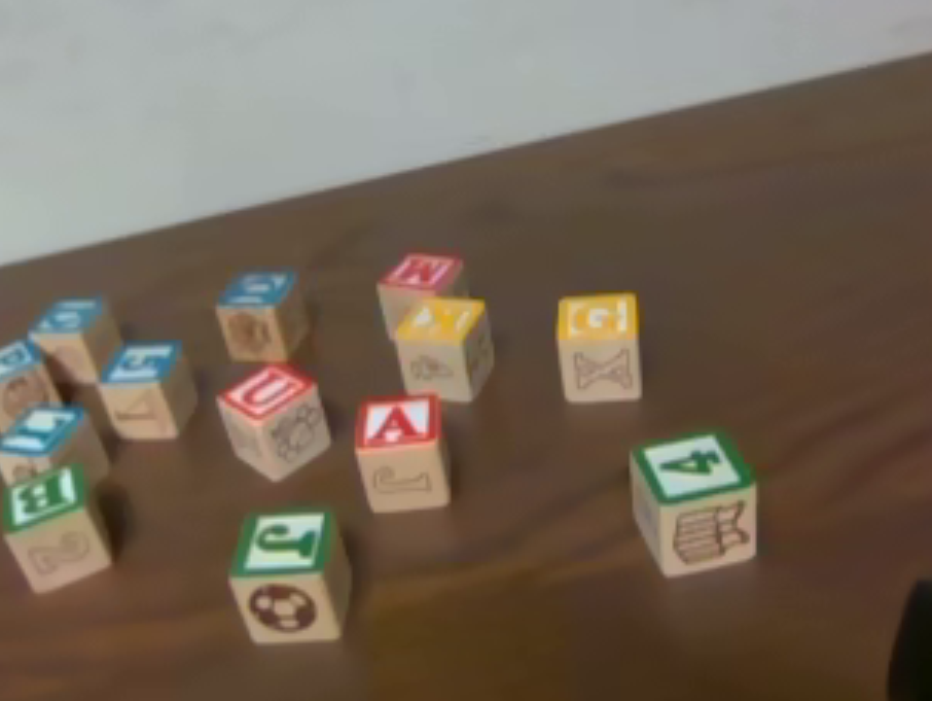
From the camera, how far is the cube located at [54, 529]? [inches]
13.9
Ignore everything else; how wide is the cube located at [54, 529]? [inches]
1.3
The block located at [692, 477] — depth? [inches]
12.0
